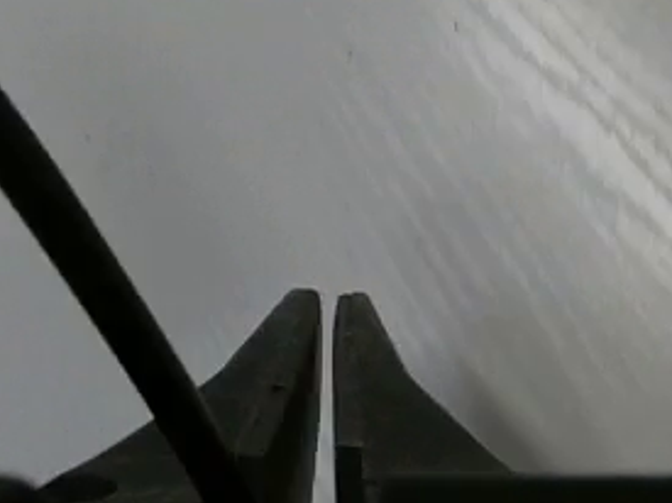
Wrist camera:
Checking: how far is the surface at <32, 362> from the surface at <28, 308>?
1.2cm.

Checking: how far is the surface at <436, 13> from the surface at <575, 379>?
7.6cm.

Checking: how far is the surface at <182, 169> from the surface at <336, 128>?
3.7cm.

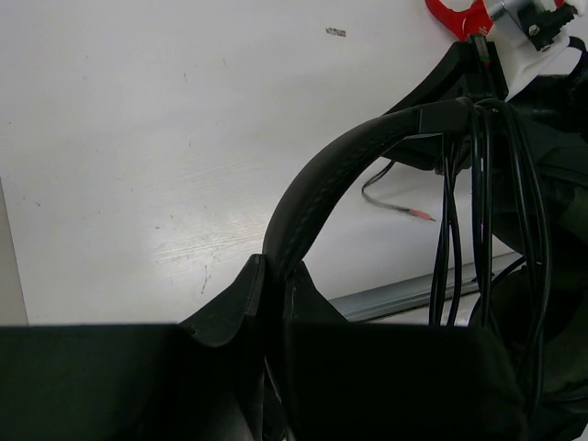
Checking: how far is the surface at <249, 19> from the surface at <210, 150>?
21.1cm.

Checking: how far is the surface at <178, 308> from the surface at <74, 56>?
41.4cm.

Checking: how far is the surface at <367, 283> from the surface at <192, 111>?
35.9cm.

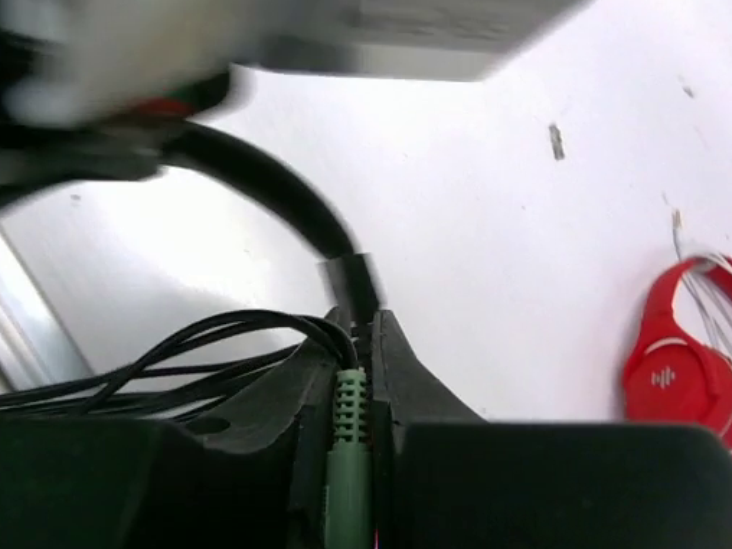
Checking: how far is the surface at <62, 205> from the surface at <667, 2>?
56.5cm.

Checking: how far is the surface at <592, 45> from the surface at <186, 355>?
43.2cm.

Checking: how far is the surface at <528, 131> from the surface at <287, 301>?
24.4cm.

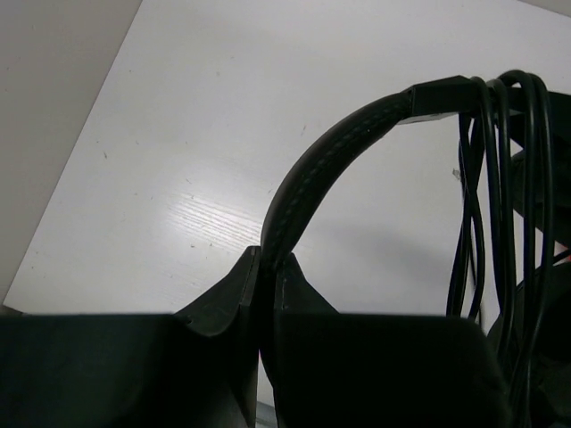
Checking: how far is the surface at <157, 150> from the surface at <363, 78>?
32.2cm.

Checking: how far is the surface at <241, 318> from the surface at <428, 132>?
51.4cm.

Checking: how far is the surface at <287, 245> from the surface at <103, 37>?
51.3cm.

